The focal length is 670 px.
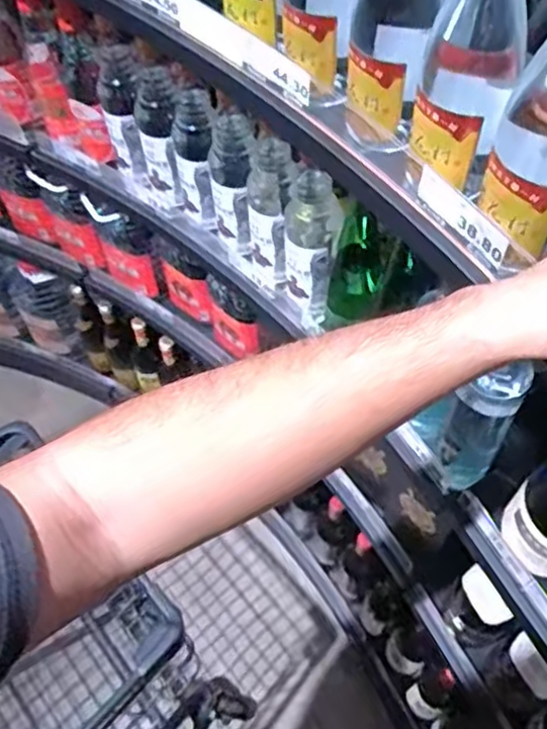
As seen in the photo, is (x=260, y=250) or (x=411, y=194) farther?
(x=260, y=250)

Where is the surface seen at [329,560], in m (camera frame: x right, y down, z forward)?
(0.114, 0.373, 1.366)

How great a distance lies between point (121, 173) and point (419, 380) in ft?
2.573

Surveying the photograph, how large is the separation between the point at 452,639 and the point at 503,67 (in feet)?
2.788

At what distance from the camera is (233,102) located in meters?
0.733

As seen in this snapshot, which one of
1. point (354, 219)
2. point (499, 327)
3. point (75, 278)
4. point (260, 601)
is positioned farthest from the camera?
point (260, 601)

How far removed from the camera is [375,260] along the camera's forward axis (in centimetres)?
74.1

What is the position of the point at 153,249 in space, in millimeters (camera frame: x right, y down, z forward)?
(-202, -202, 1159)

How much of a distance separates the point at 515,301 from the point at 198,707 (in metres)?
1.237

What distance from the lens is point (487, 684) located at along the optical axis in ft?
3.134

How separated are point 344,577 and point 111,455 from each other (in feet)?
3.593

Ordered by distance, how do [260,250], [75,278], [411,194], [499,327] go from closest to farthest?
[499,327] → [411,194] → [260,250] → [75,278]

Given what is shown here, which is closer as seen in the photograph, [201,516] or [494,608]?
[201,516]

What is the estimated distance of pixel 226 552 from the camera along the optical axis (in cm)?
161.3

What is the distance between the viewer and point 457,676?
1.033 m

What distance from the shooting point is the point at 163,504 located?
349mm

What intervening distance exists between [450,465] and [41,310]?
1.147 m

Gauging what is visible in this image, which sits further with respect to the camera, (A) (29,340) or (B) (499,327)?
(A) (29,340)

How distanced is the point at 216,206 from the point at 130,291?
0.515 metres

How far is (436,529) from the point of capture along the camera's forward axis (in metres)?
0.928

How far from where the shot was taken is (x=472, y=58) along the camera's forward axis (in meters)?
0.432

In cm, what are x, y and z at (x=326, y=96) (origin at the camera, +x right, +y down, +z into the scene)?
(4.7, -24.2, 57.8)

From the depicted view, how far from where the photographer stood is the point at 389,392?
1.129 feet
